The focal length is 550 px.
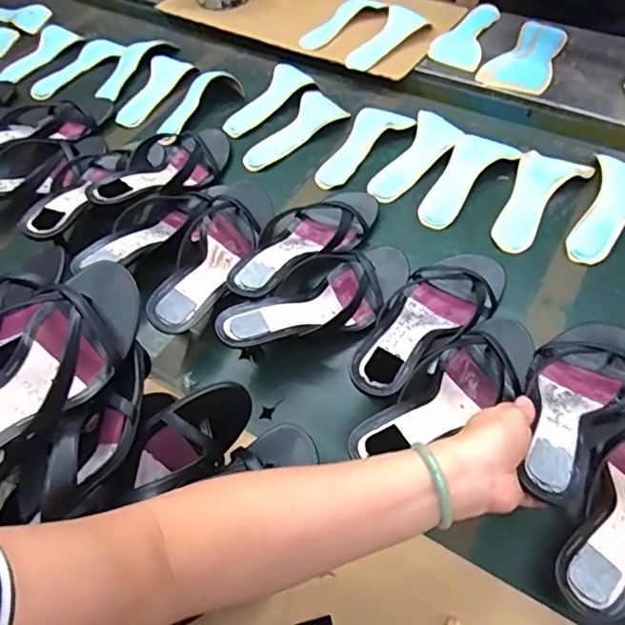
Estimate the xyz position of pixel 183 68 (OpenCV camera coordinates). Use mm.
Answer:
(-224, -424, 946)

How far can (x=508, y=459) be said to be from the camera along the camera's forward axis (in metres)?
0.384

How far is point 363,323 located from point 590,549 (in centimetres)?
29.8

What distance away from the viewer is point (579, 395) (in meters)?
0.525

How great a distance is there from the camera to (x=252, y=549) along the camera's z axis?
345 mm

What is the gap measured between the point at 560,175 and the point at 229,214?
0.435 m

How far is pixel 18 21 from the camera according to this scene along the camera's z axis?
109.6cm

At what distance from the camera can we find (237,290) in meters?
0.584

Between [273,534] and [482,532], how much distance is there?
23.1 cm

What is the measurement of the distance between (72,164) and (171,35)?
17.82 inches

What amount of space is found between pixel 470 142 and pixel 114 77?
628 millimetres

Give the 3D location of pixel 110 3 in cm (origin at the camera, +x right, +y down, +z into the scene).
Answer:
(-42.2, -64.7, 114.3)

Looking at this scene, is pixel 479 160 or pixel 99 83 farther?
pixel 99 83

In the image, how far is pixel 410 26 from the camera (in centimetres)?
90.5

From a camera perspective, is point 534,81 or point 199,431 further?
point 534,81

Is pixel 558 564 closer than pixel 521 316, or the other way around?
pixel 558 564

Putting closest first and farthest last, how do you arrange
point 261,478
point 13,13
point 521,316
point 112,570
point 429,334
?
point 112,570
point 261,478
point 429,334
point 521,316
point 13,13

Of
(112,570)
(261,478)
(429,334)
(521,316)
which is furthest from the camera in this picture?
(521,316)

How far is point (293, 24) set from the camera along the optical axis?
1064mm

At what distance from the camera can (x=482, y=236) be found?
2.202ft

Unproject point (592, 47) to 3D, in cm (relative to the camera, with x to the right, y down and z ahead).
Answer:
(45.3, -43.0, 88.4)

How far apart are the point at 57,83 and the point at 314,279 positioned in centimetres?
67.3

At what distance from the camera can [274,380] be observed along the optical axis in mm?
584
